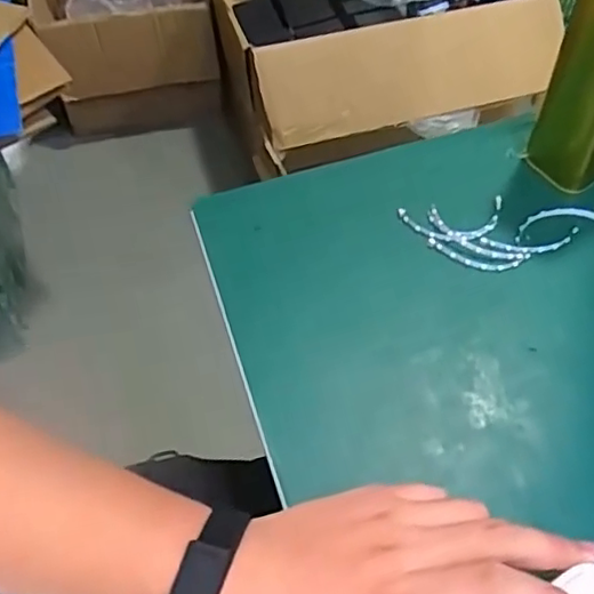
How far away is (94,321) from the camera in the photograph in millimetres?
1353

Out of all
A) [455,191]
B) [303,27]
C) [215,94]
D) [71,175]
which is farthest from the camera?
[71,175]

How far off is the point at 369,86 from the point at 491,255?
0.86 metres

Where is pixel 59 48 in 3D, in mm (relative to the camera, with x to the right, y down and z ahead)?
(-471, -498, 1376)

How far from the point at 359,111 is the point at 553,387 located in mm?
963

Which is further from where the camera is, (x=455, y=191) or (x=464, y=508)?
(x=455, y=191)

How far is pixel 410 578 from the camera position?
13.09 inches

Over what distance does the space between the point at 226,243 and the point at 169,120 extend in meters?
1.07

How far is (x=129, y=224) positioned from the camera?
197.3cm

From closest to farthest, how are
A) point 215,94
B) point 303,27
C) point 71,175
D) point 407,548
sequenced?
point 407,548 → point 303,27 → point 215,94 → point 71,175

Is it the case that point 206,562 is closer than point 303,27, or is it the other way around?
point 206,562

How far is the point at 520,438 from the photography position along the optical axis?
0.43 meters

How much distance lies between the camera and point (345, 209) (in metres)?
0.52

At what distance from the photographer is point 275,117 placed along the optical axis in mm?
1328

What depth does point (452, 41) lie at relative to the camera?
1226 mm

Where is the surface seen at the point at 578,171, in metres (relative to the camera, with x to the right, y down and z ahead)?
(0.222, -0.098, 0.515)

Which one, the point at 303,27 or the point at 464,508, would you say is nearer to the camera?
the point at 464,508

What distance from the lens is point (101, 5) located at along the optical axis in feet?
4.71

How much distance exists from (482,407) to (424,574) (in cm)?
13.5

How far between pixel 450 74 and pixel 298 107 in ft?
0.99

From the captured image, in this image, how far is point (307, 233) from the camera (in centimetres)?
53.0

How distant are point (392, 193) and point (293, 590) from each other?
0.29m

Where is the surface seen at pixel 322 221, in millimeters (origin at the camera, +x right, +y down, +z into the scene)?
(20, -59, 526)
